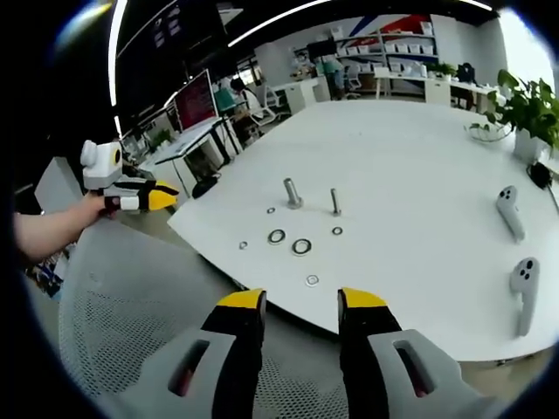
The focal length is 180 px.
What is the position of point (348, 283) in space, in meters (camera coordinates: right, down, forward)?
(0.081, 0.108, 0.246)

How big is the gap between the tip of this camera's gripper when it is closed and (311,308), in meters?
0.138

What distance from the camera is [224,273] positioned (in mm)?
334

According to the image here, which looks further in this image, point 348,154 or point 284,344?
point 348,154

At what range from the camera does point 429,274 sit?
20.6cm

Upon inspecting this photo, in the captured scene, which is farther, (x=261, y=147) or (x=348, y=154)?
(x=261, y=147)

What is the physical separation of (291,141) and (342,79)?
3.960m

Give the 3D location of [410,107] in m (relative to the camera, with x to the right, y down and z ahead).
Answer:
(0.612, -0.533, 0.717)

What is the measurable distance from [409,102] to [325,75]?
3.166 meters

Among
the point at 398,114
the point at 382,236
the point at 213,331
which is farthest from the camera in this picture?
the point at 398,114

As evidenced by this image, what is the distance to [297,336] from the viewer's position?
20.8 cm

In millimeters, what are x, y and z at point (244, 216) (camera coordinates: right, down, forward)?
(-115, 18, 434)

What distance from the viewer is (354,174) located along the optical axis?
1.411 feet

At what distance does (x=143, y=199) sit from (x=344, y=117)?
0.844 metres

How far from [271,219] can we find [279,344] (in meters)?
0.256

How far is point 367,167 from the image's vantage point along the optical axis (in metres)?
0.434

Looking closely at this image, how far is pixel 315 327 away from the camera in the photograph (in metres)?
0.212

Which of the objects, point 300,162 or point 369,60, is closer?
point 300,162

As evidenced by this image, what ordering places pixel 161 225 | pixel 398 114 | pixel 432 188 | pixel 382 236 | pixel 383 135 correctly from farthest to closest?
pixel 161 225
pixel 398 114
pixel 383 135
pixel 432 188
pixel 382 236

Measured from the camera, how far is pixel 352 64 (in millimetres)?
3639

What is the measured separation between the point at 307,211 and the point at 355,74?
5215 mm

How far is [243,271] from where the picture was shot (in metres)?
0.316

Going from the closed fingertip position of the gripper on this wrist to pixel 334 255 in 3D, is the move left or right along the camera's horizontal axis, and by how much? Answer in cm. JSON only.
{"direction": "right", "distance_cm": 5.5}

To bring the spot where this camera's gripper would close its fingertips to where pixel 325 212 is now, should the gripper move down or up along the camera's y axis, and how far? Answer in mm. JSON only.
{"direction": "up", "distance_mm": 49}

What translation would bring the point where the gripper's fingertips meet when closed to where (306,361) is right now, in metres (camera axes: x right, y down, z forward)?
(0.005, 0.140, 0.049)

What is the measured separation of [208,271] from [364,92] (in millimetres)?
5137

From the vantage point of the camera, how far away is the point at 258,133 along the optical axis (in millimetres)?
2465
